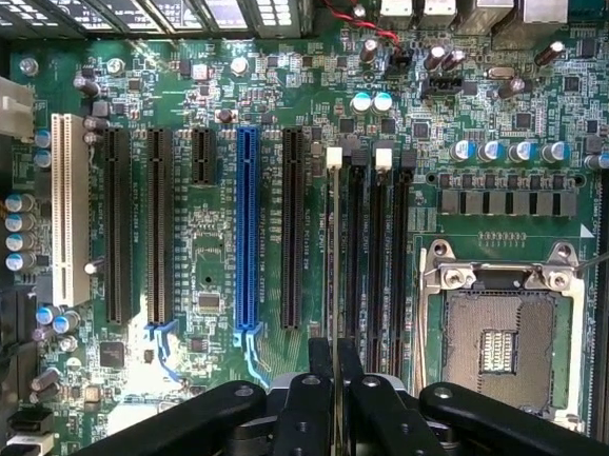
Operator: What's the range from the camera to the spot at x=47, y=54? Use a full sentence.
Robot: As far as I can tell, the spot at x=47, y=54 is 19.2 centimetres from the camera.
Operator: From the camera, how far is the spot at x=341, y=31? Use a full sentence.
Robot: The z-distance from the camera to the spot at x=341, y=31 is 18.7 centimetres.
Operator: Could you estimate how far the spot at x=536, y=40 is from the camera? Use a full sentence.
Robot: The spot at x=536, y=40 has a depth from the camera of 17.3 centimetres.
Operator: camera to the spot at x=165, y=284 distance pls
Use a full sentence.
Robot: Along the camera's viewing axis, the spot at x=165, y=284 is 19.1 centimetres out.
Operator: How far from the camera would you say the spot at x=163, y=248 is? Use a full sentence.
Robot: Seen from the camera, the spot at x=163, y=248 lies at a depth of 19.1 centimetres.
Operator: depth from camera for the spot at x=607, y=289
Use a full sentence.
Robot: The camera's distance to the spot at x=607, y=289 comes out to 18.4 centimetres.
